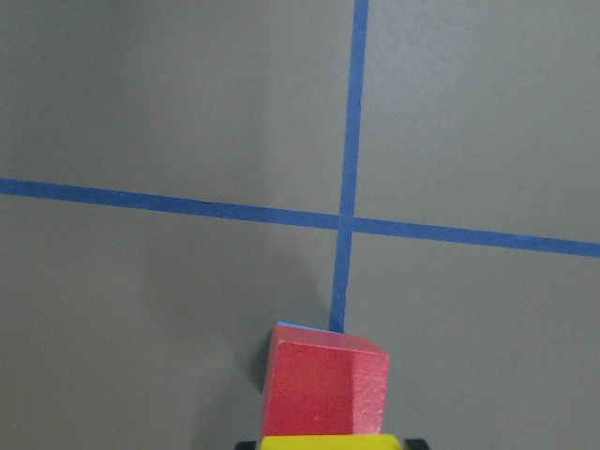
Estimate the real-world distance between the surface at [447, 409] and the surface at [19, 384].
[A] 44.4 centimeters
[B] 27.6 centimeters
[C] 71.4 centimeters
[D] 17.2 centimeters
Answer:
B
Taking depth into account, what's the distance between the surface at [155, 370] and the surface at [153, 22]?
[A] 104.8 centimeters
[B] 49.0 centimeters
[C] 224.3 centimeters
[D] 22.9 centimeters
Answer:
D
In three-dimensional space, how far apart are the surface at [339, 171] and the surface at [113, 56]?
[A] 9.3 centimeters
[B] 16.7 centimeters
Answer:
B
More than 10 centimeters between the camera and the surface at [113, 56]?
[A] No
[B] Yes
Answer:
B
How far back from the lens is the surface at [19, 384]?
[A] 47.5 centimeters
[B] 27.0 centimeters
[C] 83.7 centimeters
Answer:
B
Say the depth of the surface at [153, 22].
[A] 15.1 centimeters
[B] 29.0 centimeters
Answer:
B
